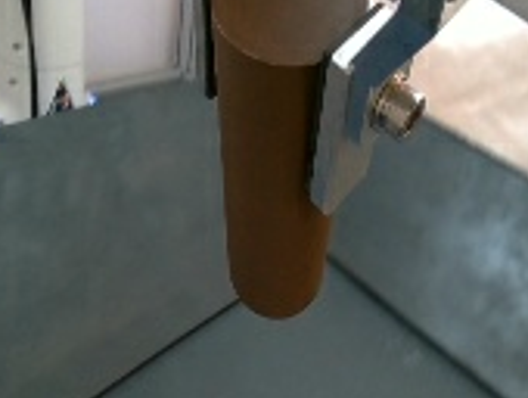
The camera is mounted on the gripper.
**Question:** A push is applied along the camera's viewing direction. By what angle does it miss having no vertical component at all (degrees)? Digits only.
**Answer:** 28

